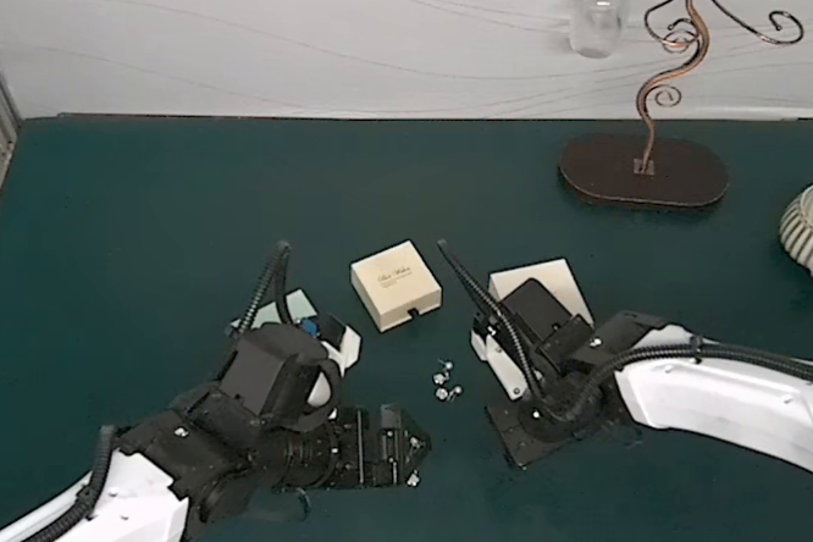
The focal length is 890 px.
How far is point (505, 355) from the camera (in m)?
0.76
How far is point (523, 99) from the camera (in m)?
1.20
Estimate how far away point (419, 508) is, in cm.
90.2
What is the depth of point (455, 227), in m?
1.11
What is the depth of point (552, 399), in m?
0.69
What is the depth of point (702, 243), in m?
1.12
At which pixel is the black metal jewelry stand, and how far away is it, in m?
(643, 169), 1.169 m
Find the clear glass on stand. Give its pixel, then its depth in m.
(595, 22), 1.061 m
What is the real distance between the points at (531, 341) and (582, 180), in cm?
47.6
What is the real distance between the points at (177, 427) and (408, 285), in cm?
44.6
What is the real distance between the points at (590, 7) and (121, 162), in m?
0.65
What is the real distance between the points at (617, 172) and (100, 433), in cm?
78.6
